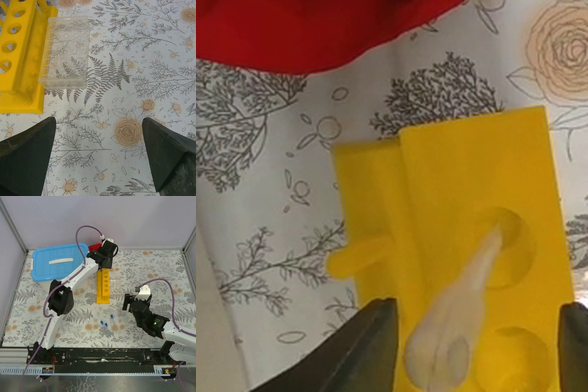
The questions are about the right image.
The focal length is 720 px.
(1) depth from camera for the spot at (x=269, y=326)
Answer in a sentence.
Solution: The spot at (x=269, y=326) lies at roughly 291 millimeters from the camera.
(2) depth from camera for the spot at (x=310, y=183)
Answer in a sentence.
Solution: The spot at (x=310, y=183) lies at roughly 287 millimeters from the camera.
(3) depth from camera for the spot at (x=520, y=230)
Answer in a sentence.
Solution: The spot at (x=520, y=230) lies at roughly 185 millimeters from the camera.
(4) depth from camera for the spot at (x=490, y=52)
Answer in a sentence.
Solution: The spot at (x=490, y=52) lies at roughly 274 millimeters from the camera.
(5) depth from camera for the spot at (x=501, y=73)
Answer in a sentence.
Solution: The spot at (x=501, y=73) lies at roughly 273 millimeters from the camera.
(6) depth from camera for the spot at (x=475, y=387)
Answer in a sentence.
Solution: The spot at (x=475, y=387) lies at roughly 188 millimeters from the camera.
